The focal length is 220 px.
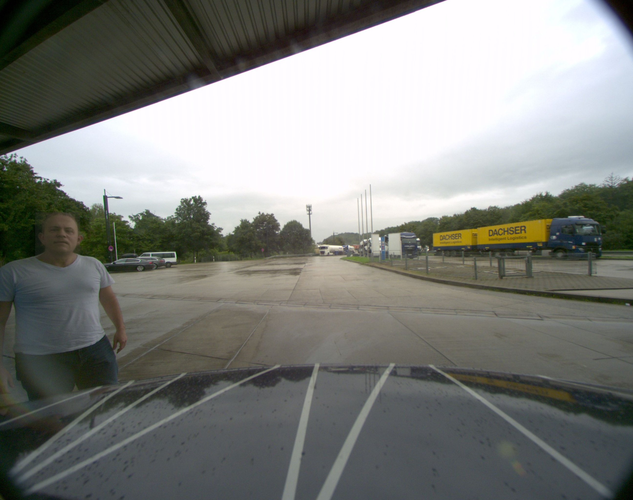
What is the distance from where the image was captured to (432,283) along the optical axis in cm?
997

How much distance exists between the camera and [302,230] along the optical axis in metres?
64.9

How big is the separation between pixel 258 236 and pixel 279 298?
53.4 meters

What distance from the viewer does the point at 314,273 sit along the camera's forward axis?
1605 centimetres

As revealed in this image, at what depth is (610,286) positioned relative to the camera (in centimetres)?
730

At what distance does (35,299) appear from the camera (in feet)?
4.58

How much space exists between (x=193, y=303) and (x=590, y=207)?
53447mm

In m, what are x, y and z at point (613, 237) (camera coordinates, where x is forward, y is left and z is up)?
(29.89, -39.82, 1.95)

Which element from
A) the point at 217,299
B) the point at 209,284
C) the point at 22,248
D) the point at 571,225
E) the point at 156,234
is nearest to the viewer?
the point at 22,248

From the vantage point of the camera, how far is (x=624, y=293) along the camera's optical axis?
632 centimetres

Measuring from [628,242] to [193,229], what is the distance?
67068 mm

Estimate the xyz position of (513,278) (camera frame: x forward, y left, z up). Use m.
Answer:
(8.73, -7.70, -1.03)

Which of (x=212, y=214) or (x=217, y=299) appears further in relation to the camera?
(x=212, y=214)

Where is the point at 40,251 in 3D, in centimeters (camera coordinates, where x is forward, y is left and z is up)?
(138, 172, 1)

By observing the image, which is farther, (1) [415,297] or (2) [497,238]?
(2) [497,238]

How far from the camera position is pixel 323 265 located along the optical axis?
2353cm

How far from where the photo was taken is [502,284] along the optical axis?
8.41 metres

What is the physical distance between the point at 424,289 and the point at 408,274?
3.71 metres

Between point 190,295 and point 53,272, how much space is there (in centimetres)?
827

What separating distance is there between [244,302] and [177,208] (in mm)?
43799

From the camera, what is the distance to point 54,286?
1502 millimetres

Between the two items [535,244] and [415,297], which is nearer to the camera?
[415,297]

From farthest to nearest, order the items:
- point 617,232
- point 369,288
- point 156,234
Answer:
point 156,234 > point 617,232 > point 369,288
